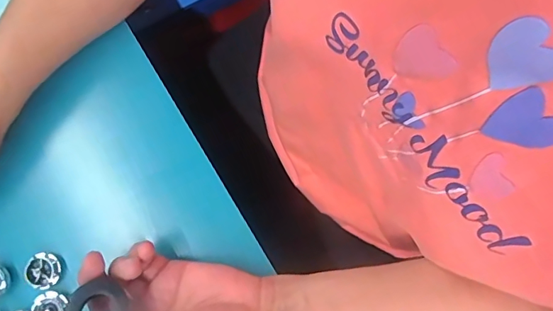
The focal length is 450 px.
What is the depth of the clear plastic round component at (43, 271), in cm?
33.6
